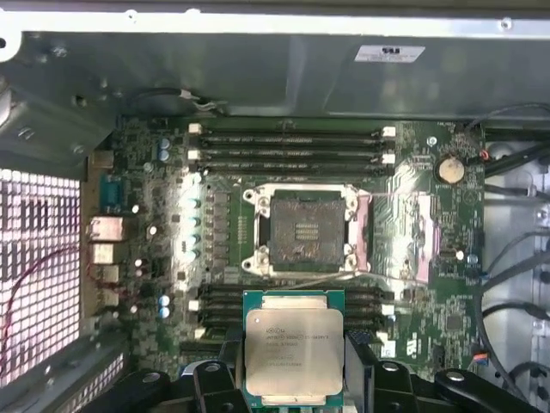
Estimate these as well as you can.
distance from the cpu at (x=294, y=345) to pixel (x=445, y=400) is roughly 6.3 centimeters
Relative to the camera, the cpu at (x=294, y=345) sits at a depth of 14.8 centimeters.
A straight line from the socket at (x=305, y=231) to pixel (x=278, y=170) would be 5.3 centimeters long.
The socket at (x=305, y=231) appears at a camera distance of 27.2 centimeters.
From the look of it, pixel (x=401, y=328) is 27.5 centimeters from the camera.
The distance from the camera to pixel (x=132, y=283) is 27.2 centimeters.
